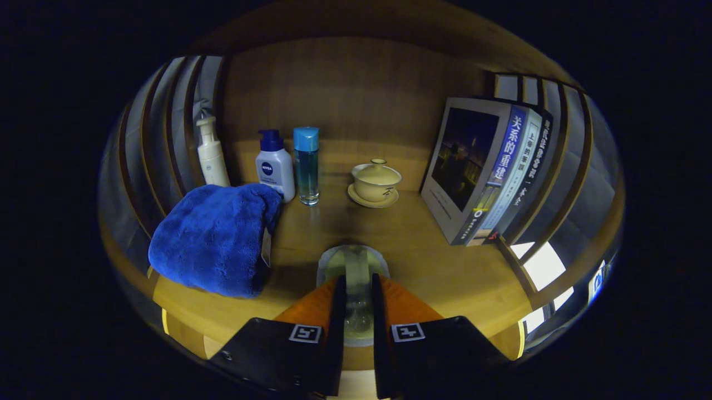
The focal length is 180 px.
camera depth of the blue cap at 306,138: 0.23 metres.
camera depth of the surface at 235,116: 0.26 metres.
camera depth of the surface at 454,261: 0.20 metres.
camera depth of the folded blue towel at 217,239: 0.13 metres.
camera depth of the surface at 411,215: 0.28 metres.
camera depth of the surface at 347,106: 0.27 metres.
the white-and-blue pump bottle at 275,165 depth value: 0.25 metres.
